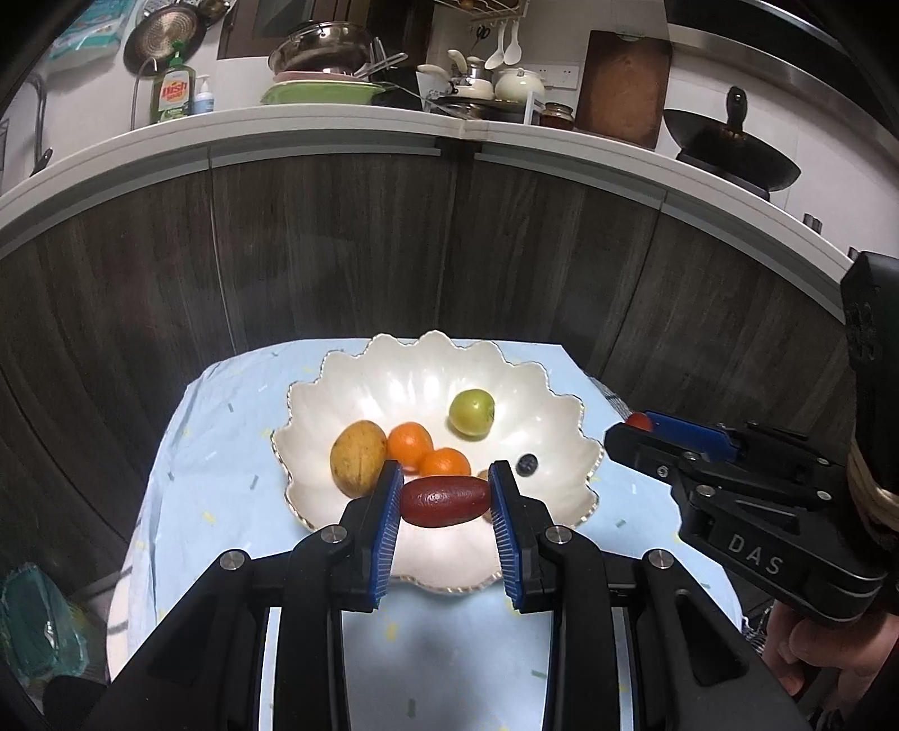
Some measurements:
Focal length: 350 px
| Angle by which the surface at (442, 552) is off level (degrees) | 12 |
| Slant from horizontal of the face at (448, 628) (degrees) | 0 |
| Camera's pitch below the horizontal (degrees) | 36 |
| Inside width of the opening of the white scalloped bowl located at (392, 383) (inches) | 11 |
